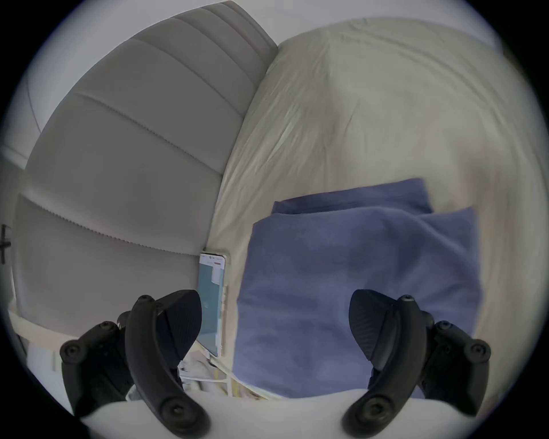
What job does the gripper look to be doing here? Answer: Probably folding or handling fabric
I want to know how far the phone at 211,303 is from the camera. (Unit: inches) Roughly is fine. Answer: 9
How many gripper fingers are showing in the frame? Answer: There are two gripper fingers in view.
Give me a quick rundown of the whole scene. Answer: A blue-purple piece of fabric lies folded on a cream sheet, next to a grey padded panel with seams. A phone is wedged along the edge between the panel and the sheet, with a white cable near its lower end. Two black gripper fingers reach in from the bottom of the view.
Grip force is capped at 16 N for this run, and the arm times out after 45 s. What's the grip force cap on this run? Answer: 16 N
